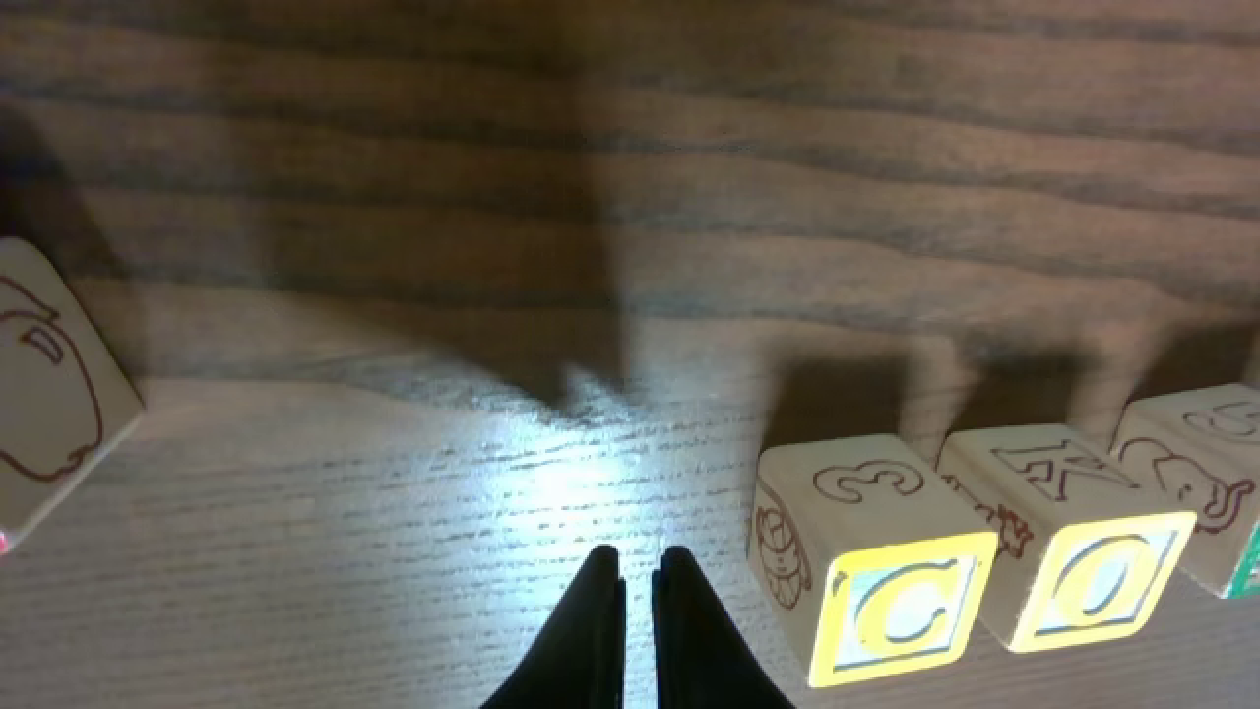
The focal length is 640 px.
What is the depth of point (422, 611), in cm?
12.3
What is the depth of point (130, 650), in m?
0.113
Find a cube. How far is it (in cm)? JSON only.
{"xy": [873, 550], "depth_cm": 9.8}
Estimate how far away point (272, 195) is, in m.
0.088
